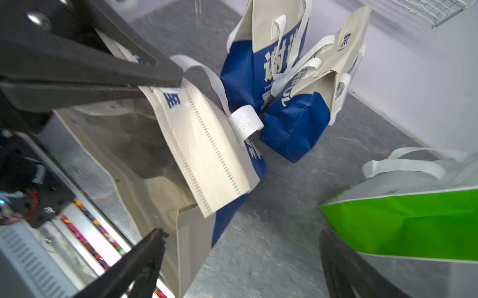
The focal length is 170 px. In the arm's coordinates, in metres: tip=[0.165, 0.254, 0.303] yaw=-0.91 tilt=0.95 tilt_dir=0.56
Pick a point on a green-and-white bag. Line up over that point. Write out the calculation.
Green-and-white bag: pixel (409, 213)
Spot straight below the gripper: (220, 237)
Offset right in the image ≈ 0.263 m
Offset up in the image ≈ 0.032 m
Image right, in the arm's axes = (cos(yaw), sin(yaw)) = (cos(-0.91), sin(-0.91)) = (0.614, -0.790)
Image up, in the arm's axes = (-sin(yaw), cos(yaw)) = (0.790, 0.614)
Move = offset right × image right + offset up × image up = 0.263 × (0.614, -0.790) + 0.032 × (0.790, 0.614) = (0.187, -0.188) m
New position = tip + move = (0.165, 0.254) + (0.187, -0.188) = (0.352, 0.066) m
Distance to move = √(0.187² + (-0.188)²) = 0.265 m
Lined up already (within 0.02 m)? 0.265 ≥ 0.02, so no
